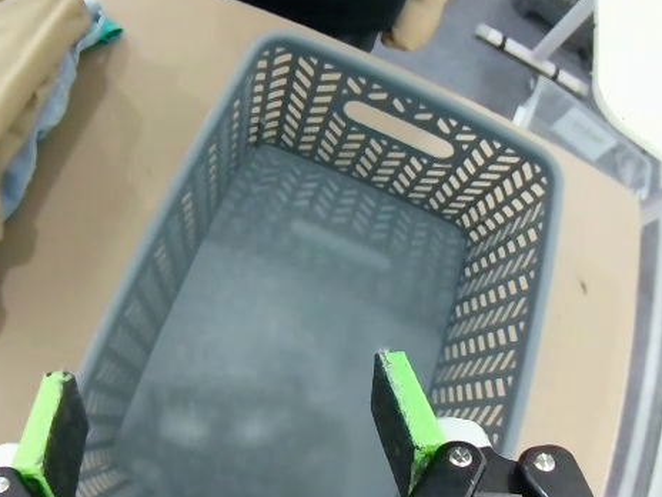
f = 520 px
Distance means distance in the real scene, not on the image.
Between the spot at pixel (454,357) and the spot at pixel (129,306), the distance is 22.7 cm.
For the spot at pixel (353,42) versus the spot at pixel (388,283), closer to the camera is the spot at pixel (388,283).
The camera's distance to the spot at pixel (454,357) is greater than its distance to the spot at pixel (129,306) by 11.2 cm.
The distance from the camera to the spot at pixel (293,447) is 34.1 cm.
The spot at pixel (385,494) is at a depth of 34.4 cm.
